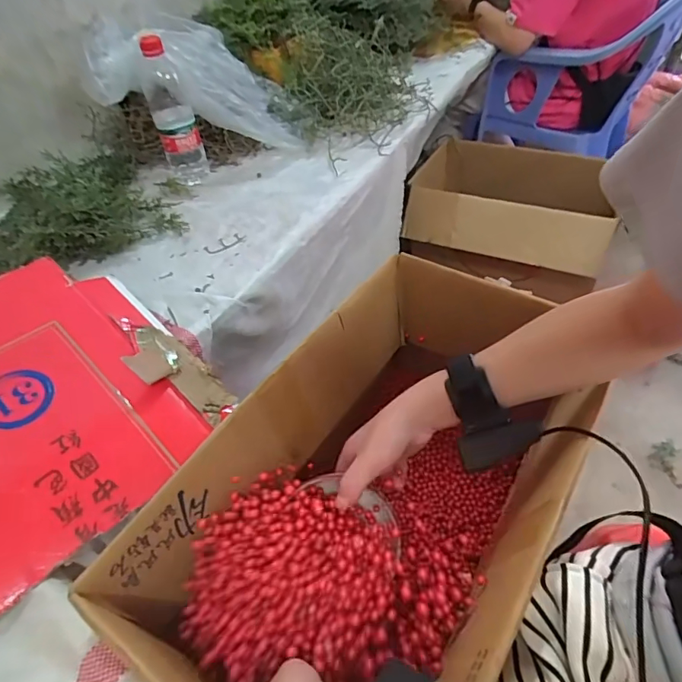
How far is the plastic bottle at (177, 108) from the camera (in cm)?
76.7
